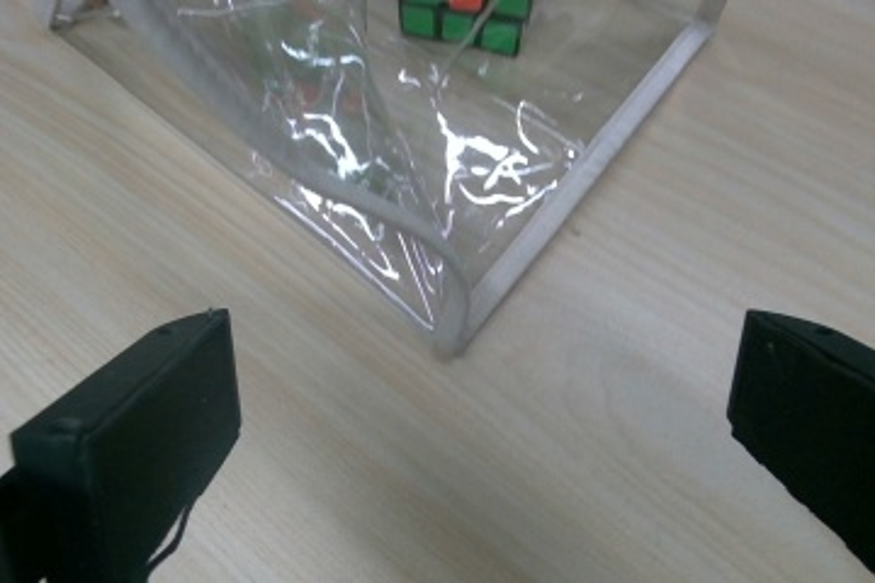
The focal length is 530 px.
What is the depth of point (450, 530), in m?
0.163
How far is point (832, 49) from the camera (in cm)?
23.9
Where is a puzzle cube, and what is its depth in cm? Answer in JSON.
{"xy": [497, 37], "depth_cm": 23.2}
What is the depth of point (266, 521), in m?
0.164
